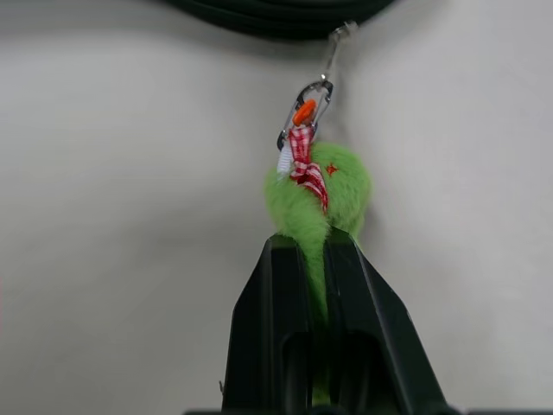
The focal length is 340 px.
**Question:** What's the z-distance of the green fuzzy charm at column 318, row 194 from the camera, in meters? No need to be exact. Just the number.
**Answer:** 0.09

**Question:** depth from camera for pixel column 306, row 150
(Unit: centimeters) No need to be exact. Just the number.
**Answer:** 9

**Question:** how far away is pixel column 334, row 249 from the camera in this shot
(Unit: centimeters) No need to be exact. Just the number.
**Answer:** 7

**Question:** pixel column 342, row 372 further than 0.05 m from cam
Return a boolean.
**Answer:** true

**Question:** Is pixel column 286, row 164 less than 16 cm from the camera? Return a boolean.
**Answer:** true

